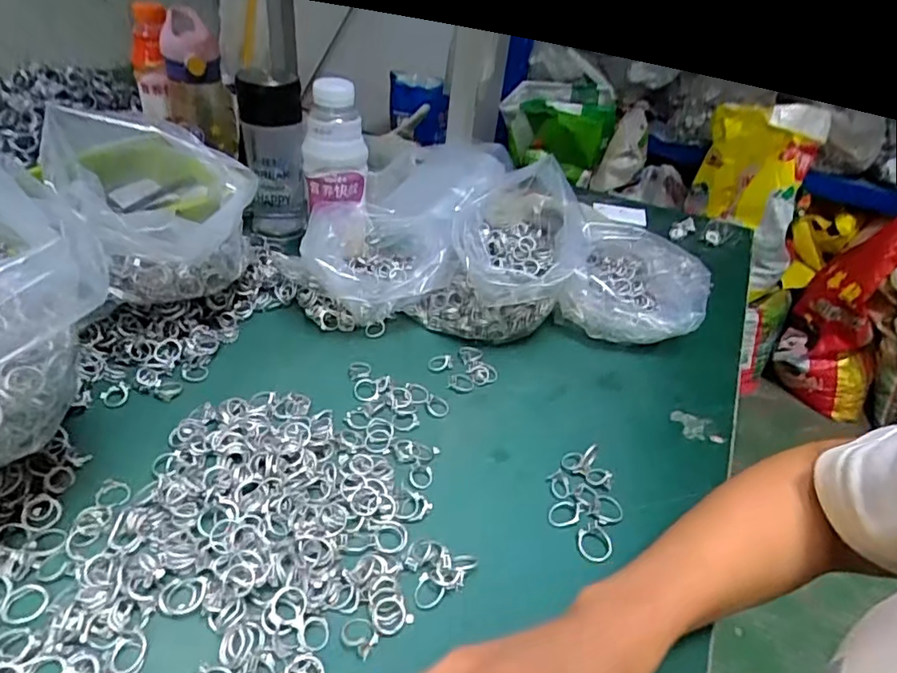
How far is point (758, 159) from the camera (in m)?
1.448
